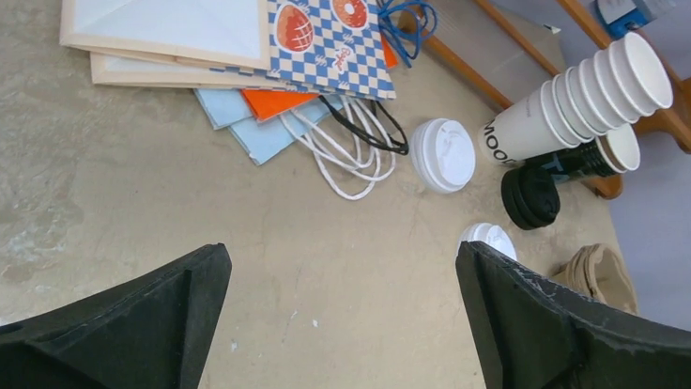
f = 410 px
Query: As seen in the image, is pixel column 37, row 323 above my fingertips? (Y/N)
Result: N
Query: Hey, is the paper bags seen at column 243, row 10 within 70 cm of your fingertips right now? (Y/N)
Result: Y
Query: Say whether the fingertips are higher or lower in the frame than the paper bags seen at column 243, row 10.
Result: lower
